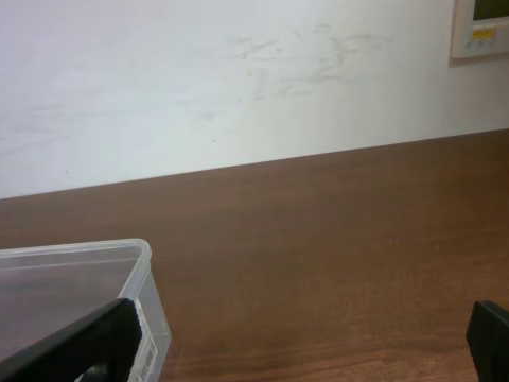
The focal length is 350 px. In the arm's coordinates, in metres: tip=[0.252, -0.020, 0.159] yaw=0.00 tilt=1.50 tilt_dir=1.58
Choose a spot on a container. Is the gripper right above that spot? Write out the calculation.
Container: pixel (38, 287)
Spot straight below the gripper: below the image
Gap right in the image ≈ -0.228 m
Gap up in the image ≈ 0.138 m
Image right, in the arm's axes = (cos(yaw), sin(yaw)) = (cos(0.00), sin(0.00)) = (1.000, 0.000)
Image up, in the arm's axes = (-sin(yaw), cos(yaw)) = (0.000, 1.000)
Move = gap right * image right + gap up * image up = -0.228 * (1.000, 0.000) + 0.138 * (0.000, 1.000) = (-0.228, 0.138) m
Target = tip + move = (0.252, -0.020) + (-0.228, 0.138) = (0.024, 0.118) m
Length of the move = sqrt((-0.228)^2 + 0.138^2) = 0.267 m
Lined up (within 0.02 m)? 0.267 >= 0.02, so no
